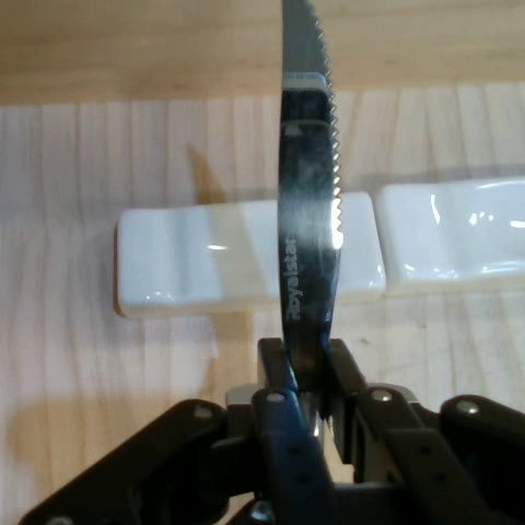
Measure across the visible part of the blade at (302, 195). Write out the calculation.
Real size ≈ 1.4 cm
Edge pixels: (279, 196), (338, 194)
Apparent size = √((338 − 279)² + (196 − 194)²) = 59 px
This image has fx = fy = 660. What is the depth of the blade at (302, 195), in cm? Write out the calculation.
Depth = focal length × real size ÷ apparent size = 660 × 1.4 ÷ 59 = 15.7 cm
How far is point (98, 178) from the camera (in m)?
0.310
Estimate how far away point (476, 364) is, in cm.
27.7
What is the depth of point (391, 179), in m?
0.300
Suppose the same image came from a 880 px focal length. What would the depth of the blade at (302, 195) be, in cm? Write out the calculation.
Depth = focal length × real size ÷ apparent size = 880 × 1.4 ÷ 59 = 20.9 cm
